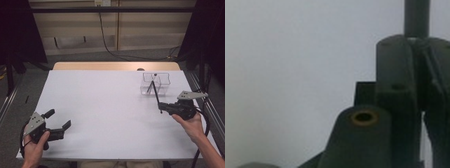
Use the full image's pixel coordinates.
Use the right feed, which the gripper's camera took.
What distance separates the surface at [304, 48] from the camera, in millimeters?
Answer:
263 millimeters
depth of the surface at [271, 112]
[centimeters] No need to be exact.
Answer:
24 centimeters
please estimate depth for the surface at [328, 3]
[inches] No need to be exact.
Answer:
11 inches
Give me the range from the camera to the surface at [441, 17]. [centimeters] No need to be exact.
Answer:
25 centimeters
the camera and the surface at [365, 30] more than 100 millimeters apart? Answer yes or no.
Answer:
yes
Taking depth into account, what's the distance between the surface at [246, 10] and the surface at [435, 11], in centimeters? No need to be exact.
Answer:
16 centimeters
